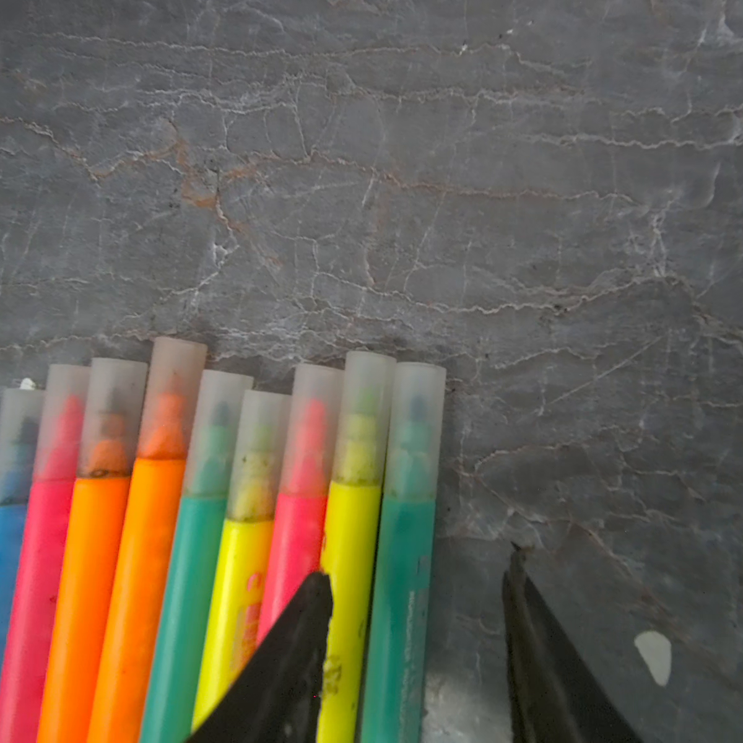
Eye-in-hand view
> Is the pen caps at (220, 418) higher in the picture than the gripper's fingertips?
yep
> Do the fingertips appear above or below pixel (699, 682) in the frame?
above
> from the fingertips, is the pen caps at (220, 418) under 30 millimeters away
nope
